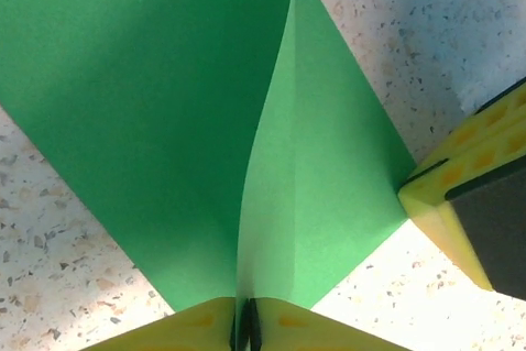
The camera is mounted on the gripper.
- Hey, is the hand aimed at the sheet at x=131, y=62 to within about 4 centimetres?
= no
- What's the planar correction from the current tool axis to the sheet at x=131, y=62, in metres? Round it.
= 0.03 to the left, 0.04 up
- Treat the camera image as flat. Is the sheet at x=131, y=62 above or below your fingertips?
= above
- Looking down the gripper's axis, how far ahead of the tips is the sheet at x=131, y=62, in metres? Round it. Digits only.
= 0.06
